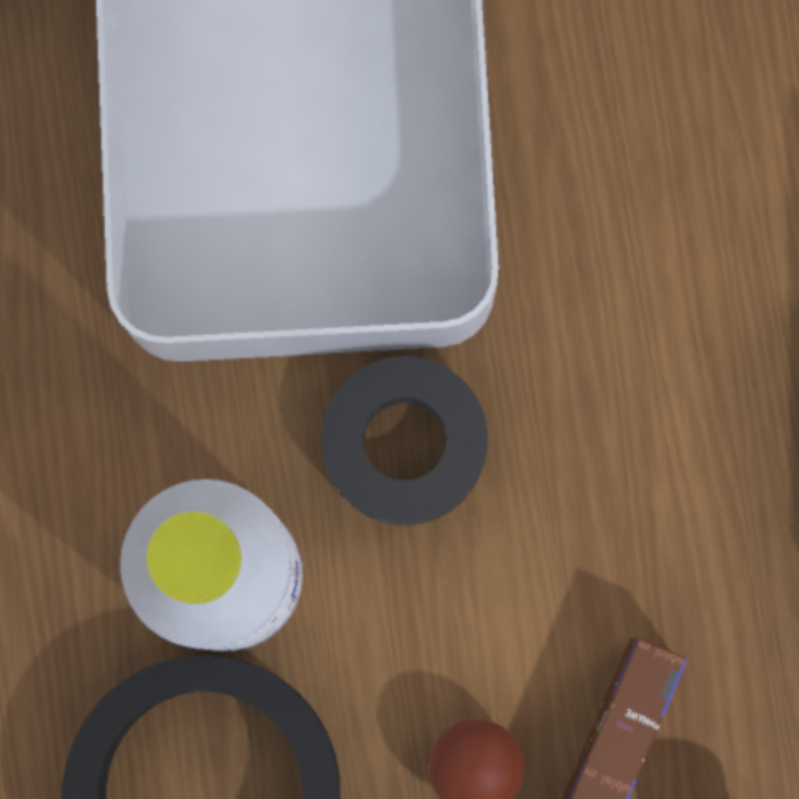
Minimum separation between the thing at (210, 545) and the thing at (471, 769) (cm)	7.2 centimetres
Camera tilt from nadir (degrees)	7°
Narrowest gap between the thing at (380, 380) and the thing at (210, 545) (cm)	2.5 centimetres
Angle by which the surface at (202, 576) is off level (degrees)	0°
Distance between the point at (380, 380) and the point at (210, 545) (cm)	13.9 centimetres
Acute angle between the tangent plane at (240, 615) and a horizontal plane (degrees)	58°
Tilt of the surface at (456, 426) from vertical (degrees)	90°
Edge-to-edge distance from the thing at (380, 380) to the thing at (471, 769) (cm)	7.6 centimetres
